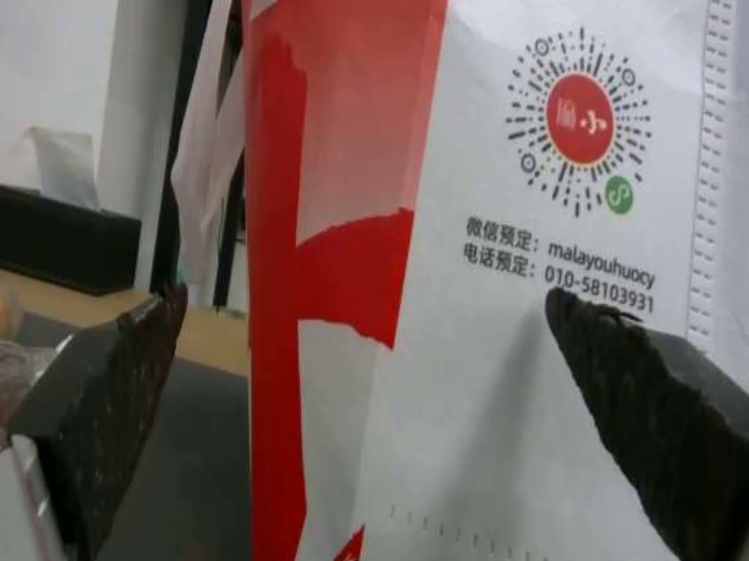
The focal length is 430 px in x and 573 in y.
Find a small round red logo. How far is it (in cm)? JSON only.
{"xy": [580, 115], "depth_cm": 13.2}
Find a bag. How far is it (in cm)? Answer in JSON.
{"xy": [469, 146], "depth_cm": 13.1}
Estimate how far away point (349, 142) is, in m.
0.146
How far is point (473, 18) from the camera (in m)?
0.134
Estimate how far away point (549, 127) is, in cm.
13.1
